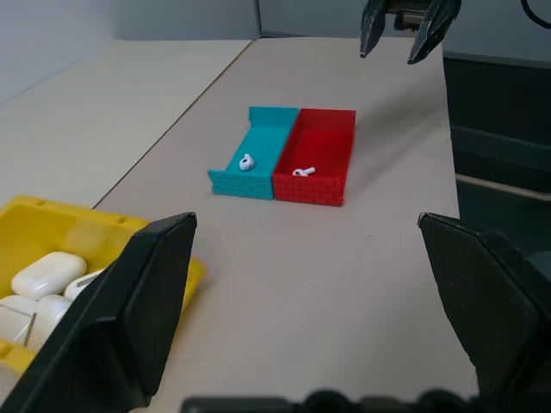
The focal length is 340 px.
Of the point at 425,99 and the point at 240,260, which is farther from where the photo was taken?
the point at 425,99

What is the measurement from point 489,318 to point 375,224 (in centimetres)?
24.7

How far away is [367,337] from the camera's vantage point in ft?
0.774

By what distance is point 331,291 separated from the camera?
0.875 feet

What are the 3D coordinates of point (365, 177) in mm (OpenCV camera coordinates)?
(95, -33, 362)

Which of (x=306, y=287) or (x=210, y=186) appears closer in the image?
(x=306, y=287)

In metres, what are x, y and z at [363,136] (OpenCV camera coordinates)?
(0.108, -0.089, 0.420)

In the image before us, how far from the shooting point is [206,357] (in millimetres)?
238

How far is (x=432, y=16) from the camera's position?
25.8 centimetres

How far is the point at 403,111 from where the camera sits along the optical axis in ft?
1.485

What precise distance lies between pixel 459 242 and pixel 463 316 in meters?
0.018

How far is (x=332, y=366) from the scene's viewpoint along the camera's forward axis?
0.224 meters

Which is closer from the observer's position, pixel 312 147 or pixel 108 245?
pixel 108 245

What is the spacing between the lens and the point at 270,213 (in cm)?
33.7

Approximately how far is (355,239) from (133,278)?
10.10 inches

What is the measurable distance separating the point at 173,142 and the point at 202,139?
0.132ft

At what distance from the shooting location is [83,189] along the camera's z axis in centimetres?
40.0

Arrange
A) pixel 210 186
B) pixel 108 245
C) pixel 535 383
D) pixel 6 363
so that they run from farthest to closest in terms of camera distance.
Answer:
pixel 210 186
pixel 108 245
pixel 6 363
pixel 535 383

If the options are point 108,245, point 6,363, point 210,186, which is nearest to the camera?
point 6,363

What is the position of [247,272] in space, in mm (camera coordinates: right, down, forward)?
(-24, 54, 289)

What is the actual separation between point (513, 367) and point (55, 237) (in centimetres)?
32.4

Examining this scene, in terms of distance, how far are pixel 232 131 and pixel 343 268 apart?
0.264 m

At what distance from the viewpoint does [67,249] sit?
0.969 feet
